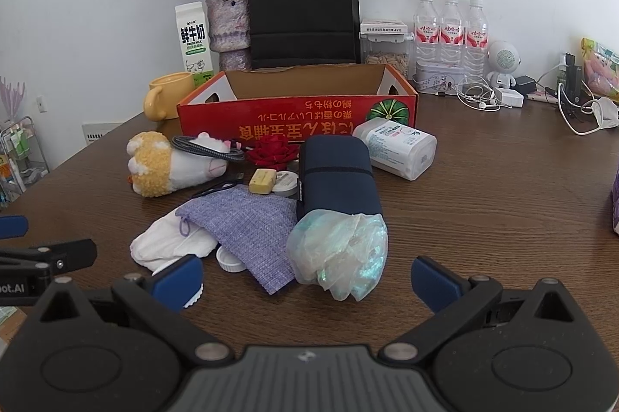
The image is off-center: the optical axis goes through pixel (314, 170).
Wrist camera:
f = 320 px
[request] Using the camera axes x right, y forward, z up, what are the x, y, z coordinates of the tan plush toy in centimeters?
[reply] [-16.0, 32.2, 1.4]
